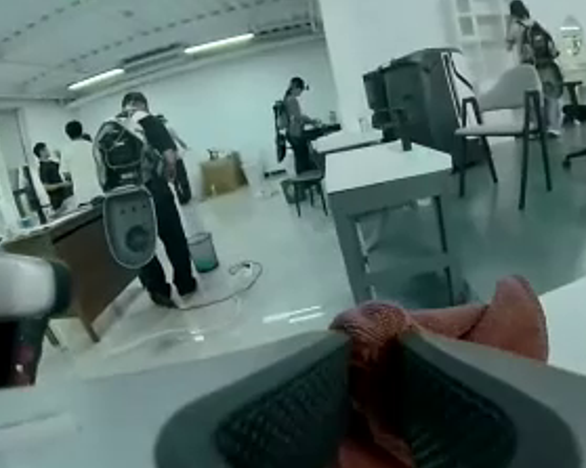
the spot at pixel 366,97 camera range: 100.5 in.
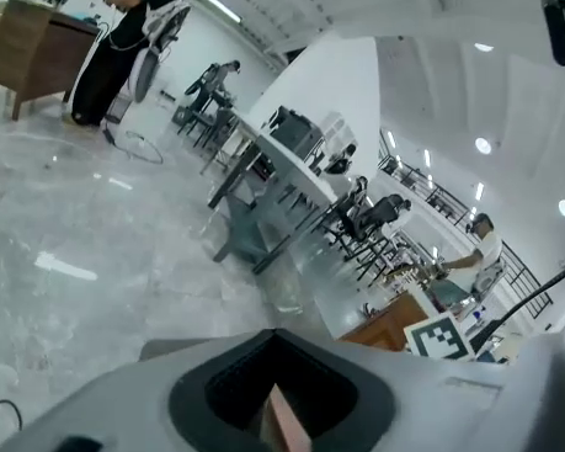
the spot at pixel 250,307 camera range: 41.5 in.
